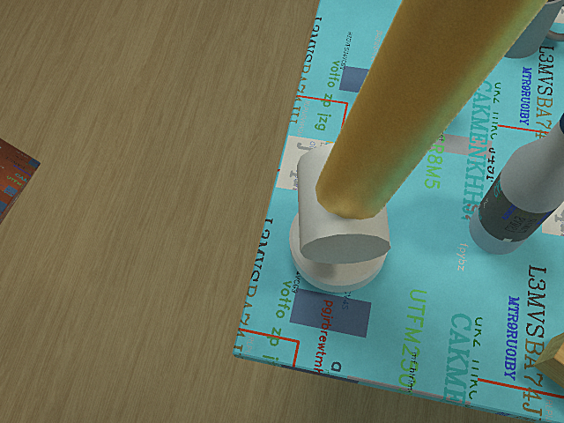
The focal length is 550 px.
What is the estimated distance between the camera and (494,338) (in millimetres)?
568

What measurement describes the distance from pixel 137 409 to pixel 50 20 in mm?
1148

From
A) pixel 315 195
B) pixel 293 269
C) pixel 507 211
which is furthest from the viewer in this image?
pixel 293 269

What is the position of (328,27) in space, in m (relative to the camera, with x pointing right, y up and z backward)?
(0.062, 0.247, -0.743)

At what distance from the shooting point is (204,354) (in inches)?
47.86

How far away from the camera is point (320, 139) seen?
0.68 m

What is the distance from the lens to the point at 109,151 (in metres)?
1.44

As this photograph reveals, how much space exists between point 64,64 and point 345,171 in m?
1.38

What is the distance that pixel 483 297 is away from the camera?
586 millimetres

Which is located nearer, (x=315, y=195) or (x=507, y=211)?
(x=315, y=195)

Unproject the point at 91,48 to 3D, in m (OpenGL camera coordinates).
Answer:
(-0.546, 0.465, -1.579)

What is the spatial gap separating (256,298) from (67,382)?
80.3cm

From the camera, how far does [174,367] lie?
3.966 feet

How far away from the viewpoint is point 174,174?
4.595 feet

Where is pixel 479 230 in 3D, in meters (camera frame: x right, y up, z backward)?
(0.210, -0.020, -0.586)

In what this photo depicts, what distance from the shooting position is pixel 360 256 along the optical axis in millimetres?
514

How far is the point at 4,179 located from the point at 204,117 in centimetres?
112.3

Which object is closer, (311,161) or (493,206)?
(311,161)

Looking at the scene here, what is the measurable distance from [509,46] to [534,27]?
0.44 m

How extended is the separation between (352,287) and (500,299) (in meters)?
0.16

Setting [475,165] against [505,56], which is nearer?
[475,165]

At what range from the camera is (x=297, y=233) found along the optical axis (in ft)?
1.94

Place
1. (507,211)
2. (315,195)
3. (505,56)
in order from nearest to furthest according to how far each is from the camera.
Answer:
(315,195), (507,211), (505,56)
